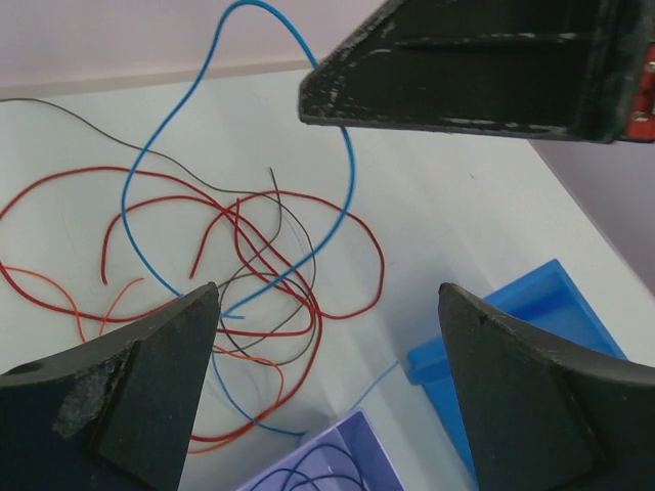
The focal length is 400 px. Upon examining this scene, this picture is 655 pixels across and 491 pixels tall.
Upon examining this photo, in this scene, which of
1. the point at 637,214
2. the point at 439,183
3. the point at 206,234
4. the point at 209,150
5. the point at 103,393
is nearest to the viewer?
the point at 103,393

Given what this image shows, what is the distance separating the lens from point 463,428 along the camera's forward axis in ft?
1.22

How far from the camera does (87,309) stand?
1.104 feet

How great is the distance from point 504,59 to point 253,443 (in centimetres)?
33.0

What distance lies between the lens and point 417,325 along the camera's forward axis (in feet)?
1.43

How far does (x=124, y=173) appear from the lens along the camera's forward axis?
40.4cm

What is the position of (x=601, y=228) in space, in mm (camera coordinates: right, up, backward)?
(473, 35, -692)

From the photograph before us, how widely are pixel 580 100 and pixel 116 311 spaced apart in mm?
360

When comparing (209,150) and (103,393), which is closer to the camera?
(103,393)

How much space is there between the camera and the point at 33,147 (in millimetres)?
385

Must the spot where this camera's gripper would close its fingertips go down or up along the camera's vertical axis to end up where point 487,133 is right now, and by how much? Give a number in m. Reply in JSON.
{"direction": "up", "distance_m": 0.050}

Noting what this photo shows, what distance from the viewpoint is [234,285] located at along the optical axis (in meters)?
0.39

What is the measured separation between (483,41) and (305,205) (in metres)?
0.36

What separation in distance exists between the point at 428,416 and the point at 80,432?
1.242 ft

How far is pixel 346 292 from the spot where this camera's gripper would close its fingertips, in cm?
27.9

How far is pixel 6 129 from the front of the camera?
0.39 metres

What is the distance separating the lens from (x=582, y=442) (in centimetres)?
6.5

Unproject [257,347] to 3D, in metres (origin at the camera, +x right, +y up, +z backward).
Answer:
(-0.068, -0.091, -0.370)

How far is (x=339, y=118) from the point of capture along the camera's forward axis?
0.414 ft

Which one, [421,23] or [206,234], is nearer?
[421,23]

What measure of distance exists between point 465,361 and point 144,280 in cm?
32.0

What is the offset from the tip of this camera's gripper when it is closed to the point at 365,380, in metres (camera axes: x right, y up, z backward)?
(0.036, -0.111, -0.240)

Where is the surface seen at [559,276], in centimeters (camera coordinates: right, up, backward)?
(22.2, -2.7, -38.6)

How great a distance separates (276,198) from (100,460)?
38.9 centimetres

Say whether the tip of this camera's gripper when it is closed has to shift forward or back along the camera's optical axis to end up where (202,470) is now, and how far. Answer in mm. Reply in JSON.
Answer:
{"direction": "forward", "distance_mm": 162}

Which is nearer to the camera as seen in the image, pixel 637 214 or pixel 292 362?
pixel 292 362

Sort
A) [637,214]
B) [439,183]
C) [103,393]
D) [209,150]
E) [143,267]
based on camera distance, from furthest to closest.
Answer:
[637,214] → [439,183] → [209,150] → [143,267] → [103,393]
